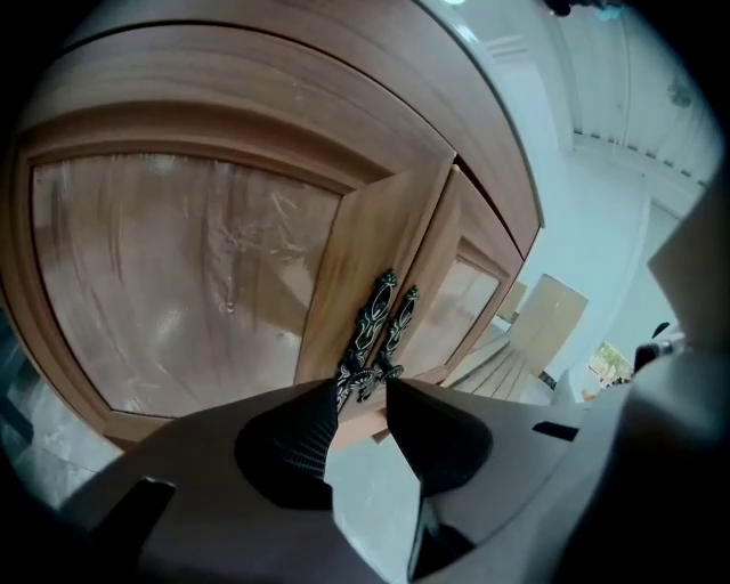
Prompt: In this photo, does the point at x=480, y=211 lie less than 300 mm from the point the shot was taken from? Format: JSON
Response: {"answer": true}

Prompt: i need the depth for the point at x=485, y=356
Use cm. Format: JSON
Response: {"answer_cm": 89.1}

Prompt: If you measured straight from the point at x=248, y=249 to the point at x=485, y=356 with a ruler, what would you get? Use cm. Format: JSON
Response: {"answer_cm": 121.0}

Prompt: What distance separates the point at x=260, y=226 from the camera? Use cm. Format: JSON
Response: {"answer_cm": 6.6}

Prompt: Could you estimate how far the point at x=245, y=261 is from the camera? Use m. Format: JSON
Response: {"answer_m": 0.070}

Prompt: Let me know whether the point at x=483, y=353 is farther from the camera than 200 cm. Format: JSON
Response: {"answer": false}

